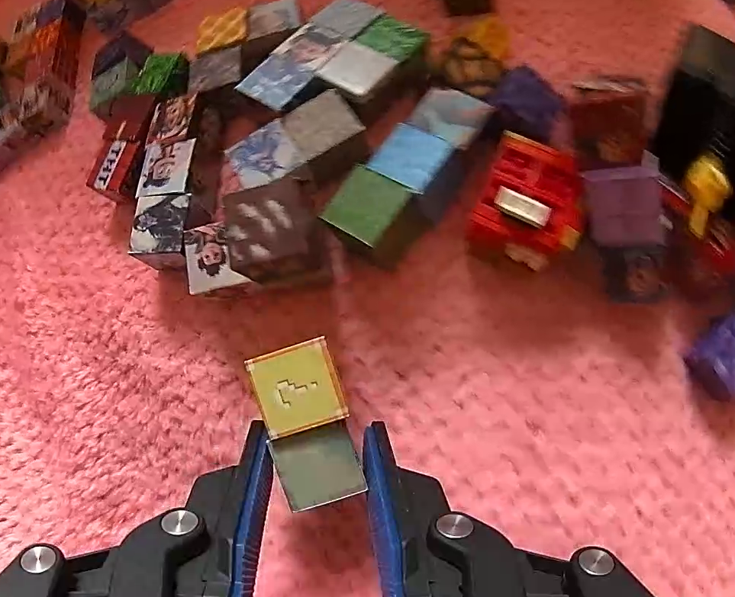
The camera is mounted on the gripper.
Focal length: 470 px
(1) Work out how far point 159,329 is from the camera's viewpoint. (in cm) A rough figure will do. Reply in plain English.
Solution: Depth: 15cm.
(2) How far does the camera sit from point 702,451 in cm? A rough figure will do. Reply in plain English.
Solution: Depth: 12cm.
(3) Depth to point 430,492, please. (in cm) A rough figure will do. Reply in plain English.
Solution: Depth: 9cm.
(4) Tell me the distance from the viewpoint to point 367,290. (in cm) A rough figure will do. Reply in plain English.
Solution: Maybe 15cm.
(5) At what distance from the camera does point 671,451 appear in cm? A rough figure will do. Reply in plain English.
Solution: Depth: 12cm.
